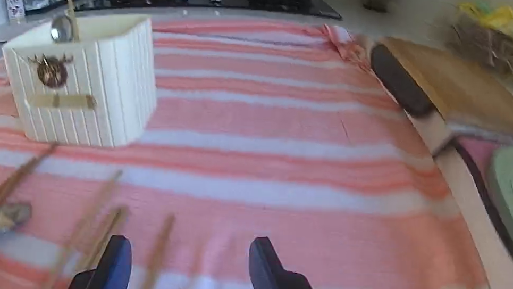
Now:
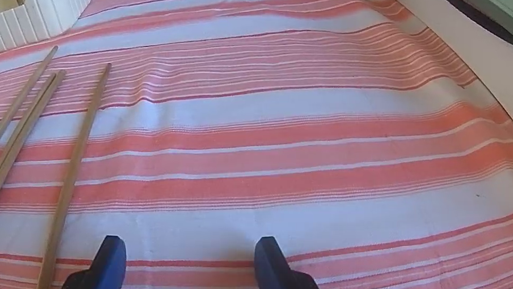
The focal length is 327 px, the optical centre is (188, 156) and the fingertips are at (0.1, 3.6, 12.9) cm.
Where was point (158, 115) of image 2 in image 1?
out of view
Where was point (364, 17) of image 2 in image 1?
[408, 200]
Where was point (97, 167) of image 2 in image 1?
out of view
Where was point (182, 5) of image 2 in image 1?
[246, 147]
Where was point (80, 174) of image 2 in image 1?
out of view
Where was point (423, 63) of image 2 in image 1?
[444, 263]
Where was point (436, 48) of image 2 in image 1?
[461, 243]
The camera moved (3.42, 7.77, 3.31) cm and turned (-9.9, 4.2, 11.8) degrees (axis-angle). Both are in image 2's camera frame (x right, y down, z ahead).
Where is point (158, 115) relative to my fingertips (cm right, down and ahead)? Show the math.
In image 1: out of view, so can't triangulate
Estimated depth ≈ 19.4 cm
Right of the camera = (x - centre x) × depth / focal length = (158 - 188) × 19.4 / 327 = -1.8 cm
Down from the camera = (y - centre y) × depth / focal length = (115 - 156) × 19.4 / 327 = -2.4 cm
From the fingertips = (right, down, depth) - fingertips = (-1.8, -2.4, 19.4) - (0.1, 3.6, 12.9) = (-1.9, -6.0, 6.5) cm
Between the fingers? no
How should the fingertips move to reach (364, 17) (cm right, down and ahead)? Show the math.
In image 1: (408, 200)
Lens distortion: too large to triangulate
Estimated depth ≈ 24.1 cm
Right of the camera ≈ 15.6 cm
Down from the camera ≈ -12.3 cm
From the fingertips = (right, down, depth) - fingertips = (15.6, -12.3, 24.1) - (0.1, 3.6, 12.9) = (15.5, -15.9, 11.2) cm
Between the fingers? no
